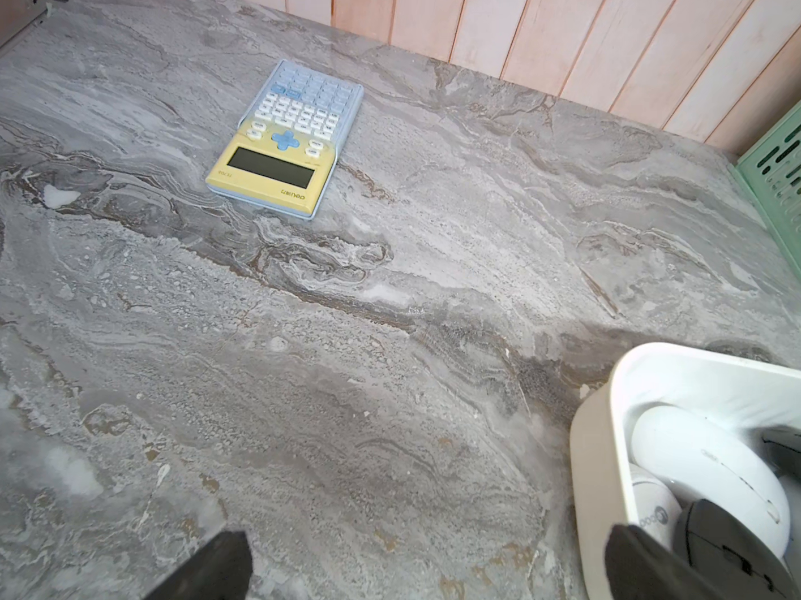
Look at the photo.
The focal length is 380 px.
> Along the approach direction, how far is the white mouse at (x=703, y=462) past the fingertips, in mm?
118 millimetres
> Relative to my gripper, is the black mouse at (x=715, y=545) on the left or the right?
Right
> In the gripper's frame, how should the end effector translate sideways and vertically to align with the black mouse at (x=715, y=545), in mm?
144 millimetres to the right / 90 millimetres down
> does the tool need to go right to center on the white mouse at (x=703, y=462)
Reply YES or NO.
YES
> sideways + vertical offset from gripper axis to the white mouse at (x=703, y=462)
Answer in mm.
178 millimetres to the right / 96 millimetres down
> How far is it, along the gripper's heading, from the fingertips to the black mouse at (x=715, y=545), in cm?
6 centimetres
